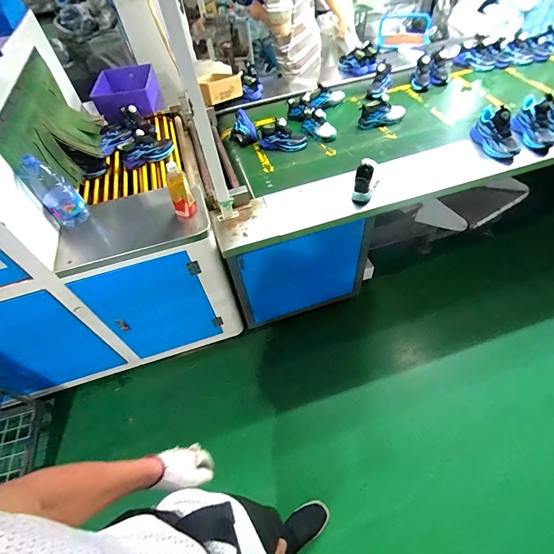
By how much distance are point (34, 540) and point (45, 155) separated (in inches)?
52.16

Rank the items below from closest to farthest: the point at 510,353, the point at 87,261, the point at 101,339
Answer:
the point at 87,261
the point at 101,339
the point at 510,353

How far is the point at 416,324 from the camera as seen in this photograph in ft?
5.26

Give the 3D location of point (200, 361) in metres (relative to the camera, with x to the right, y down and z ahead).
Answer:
(-0.374, 0.411, 1.571)

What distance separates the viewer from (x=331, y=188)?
4.048 ft

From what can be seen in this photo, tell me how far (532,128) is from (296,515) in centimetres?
178.6

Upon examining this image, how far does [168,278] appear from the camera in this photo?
45.58 inches

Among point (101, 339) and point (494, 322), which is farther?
point (494, 322)

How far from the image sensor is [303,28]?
1.79 metres

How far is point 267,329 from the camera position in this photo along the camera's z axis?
64.56 inches

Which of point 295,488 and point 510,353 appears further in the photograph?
point 510,353

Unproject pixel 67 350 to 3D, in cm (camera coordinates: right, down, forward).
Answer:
(-86.7, 30.4, 132.9)

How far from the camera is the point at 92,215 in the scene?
1.13 m

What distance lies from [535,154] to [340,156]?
79.3 cm

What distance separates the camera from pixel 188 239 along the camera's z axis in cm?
105.2

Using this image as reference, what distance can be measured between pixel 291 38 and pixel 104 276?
1.65 meters

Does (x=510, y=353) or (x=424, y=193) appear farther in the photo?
(x=510, y=353)

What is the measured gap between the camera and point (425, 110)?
1640 mm

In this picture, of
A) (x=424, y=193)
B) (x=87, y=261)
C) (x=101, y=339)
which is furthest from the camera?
(x=101, y=339)

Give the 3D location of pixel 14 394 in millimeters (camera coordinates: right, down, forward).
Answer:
(-1110, 496, 1362)

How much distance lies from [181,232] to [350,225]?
0.61 m

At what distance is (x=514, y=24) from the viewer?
1870 millimetres

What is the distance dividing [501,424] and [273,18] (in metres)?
2.22
